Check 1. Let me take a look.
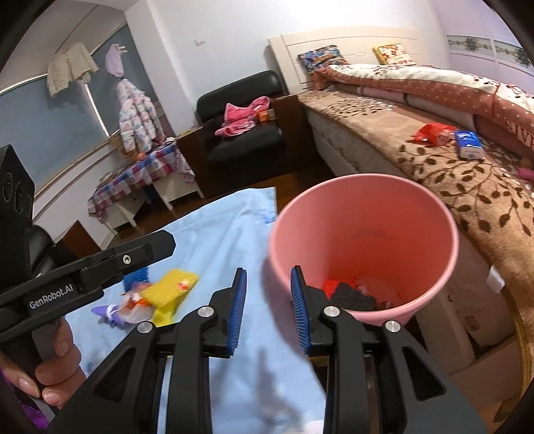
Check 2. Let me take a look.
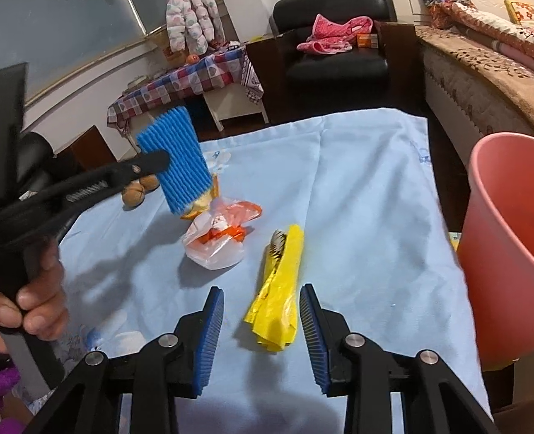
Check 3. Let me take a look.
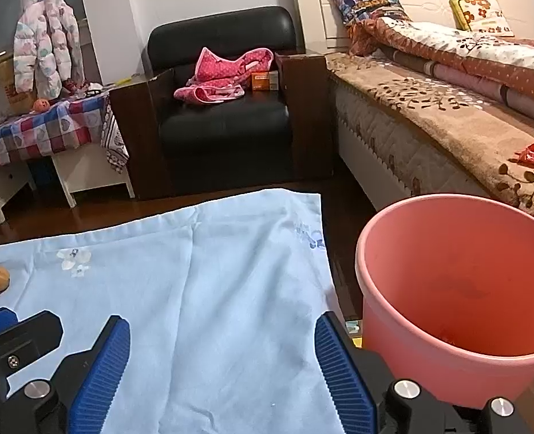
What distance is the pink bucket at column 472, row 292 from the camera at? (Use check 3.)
0.37 meters
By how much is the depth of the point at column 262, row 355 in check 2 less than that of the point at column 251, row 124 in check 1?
1.26 meters
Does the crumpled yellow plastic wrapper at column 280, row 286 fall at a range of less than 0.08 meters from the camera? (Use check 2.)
no
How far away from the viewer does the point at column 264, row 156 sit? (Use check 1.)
1.37 meters
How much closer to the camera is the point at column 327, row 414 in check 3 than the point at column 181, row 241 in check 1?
0.17 meters
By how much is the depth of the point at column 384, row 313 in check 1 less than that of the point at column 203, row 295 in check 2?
0.08 meters
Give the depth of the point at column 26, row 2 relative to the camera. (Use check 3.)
1.25 meters
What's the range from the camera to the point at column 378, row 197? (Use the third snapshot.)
1.07 meters
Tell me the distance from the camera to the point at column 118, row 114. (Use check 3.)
1.35 meters
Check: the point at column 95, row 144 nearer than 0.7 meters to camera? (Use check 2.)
no
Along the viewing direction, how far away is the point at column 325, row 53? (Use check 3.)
1.79 meters
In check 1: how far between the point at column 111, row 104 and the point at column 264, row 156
2.11 meters
